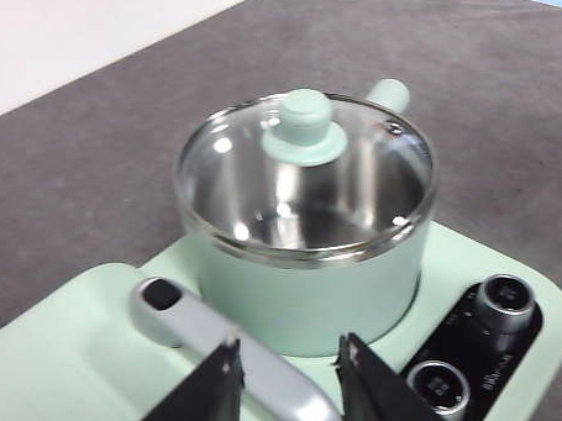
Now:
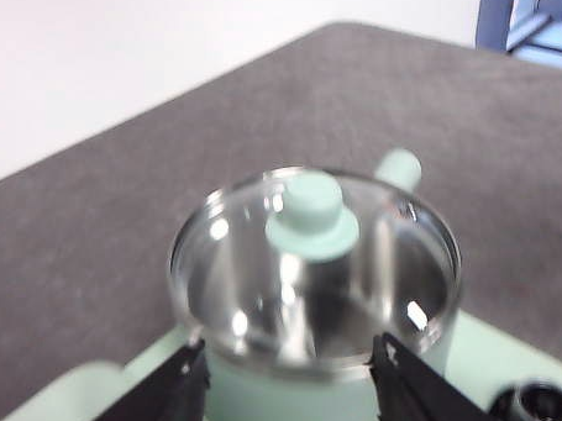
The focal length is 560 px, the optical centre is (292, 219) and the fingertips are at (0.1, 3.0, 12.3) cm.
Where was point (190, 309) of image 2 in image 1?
[197, 211]
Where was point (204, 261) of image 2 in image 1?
[209, 172]
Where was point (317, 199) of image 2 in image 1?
[309, 109]
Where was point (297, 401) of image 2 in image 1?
[291, 286]
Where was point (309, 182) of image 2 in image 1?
[302, 96]
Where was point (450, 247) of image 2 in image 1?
[427, 156]
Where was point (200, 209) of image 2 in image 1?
[204, 125]
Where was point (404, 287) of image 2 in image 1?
[385, 197]
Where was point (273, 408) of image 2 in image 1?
[271, 293]
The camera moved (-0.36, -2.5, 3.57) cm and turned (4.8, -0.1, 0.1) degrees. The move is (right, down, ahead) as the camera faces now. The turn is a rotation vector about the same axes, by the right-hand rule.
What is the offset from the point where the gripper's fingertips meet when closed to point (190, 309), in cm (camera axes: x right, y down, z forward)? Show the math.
In image 1: (197, 211)
Lens distortion: small
With the camera's turn undone = (197, 211) rotated by (-4.8, 0.1, -0.1) degrees = (198, 258)
Shift in y = 258 - 309 = -51 px
Pixels from centre = 258 - 219 = 39 px
Depth = (focal length * move down - pixels from centre * move ahead) / shift = (560 * (-2.5) - 39 * 3.57) / (-51) = (-1400 - 139.23) / (-51) = -1539.23 / (-51) = 30.2 cm
Right of the camera = (x - centre x) * depth / focal length = (190 - 292) * 30.2 / 560 = -5.5 cm
Down from the camera = (y - centre y) * depth / focal length = (309 - 219) * 30.2 / 560 = 4.9 cm
Offset = (right, down, depth) - fingertips = (-5.5, 4.9, 30.2) - (0.1, 3.0, 12.3) = (-5.6, 1.9, 17.9) cm
Between the fingers? no
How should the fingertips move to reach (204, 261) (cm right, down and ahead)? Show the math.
In image 1: (209, 172)
Lens distortion: small
With the camera's turn undone = (209, 172) rotated by (-4.8, 0.1, -0.1) degrees = (210, 219)
Shift in y = 219 - 261 = -42 px
Pixels from centre = 219 - 219 = 0 px
Depth = (focal length * move down - pixels from centre * move ahead) / shift = (560 * (-2.5) - 0 * 3.57) / (-42) = (-1400 - 0) / (-42) = -1400 / (-42) = 33.3 cm
Right of the camera = (x - centre x) * depth / focal length = (204 - 292) * 33.3 / 560 = -5.2 cm
Down from the camera = (y - centre y) * depth / focal length = (261 - 219) * 33.3 / 560 = 2.5 cm
Offset = (right, down, depth) - fingertips = (-5.2, 2.5, 33.3) - (0.1, 3.0, 12.3) = (-5.3, -0.5, 21.0) cm
Between the fingers? no
